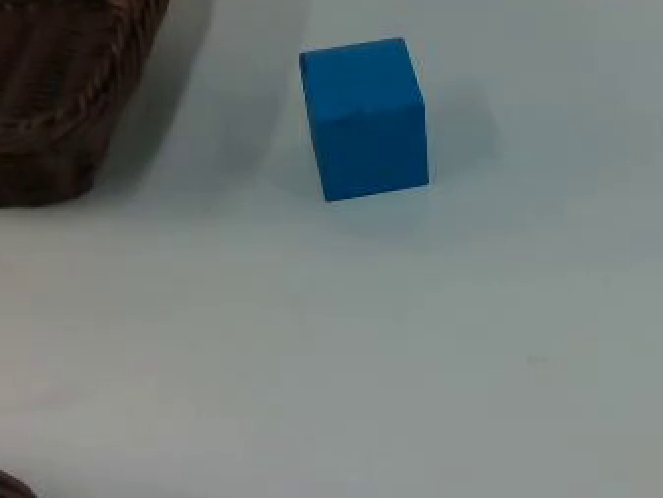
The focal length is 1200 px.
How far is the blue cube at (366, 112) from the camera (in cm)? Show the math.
Real span ≈ 6.6 cm
Edge pixels: (356, 46), (378, 192)
Span in pixels = √((378 - 356)² + (192 - 46)²) = 148 px
Distance from the camera = focal length × real span / span in pixels = 1200 × 6.6 / 148 = 53.5 cm
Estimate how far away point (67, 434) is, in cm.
47.0
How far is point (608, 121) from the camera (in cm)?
58.0
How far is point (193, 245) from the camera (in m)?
0.534
